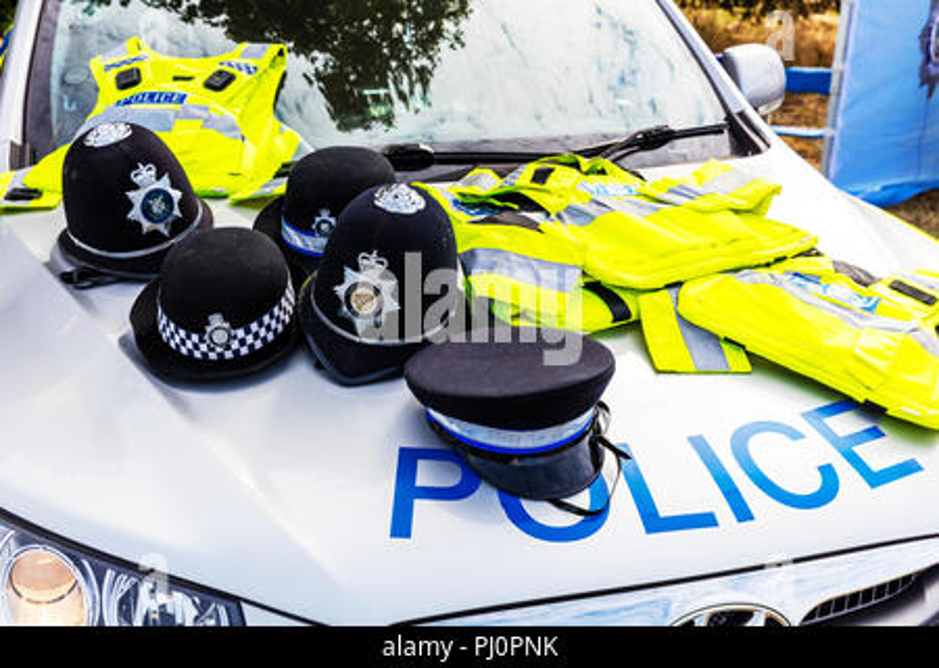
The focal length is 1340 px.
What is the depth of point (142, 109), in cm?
249.5
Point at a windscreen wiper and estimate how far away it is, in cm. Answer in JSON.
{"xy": [451, 157], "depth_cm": 254.4}
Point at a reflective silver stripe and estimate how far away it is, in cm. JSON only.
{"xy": [165, 120], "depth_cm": 251.6}
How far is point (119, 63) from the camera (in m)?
2.560
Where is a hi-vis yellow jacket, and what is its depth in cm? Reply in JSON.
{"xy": [604, 234], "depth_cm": 228.2}
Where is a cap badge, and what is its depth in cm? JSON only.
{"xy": [368, 293], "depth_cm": 197.8}
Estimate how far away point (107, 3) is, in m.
2.684
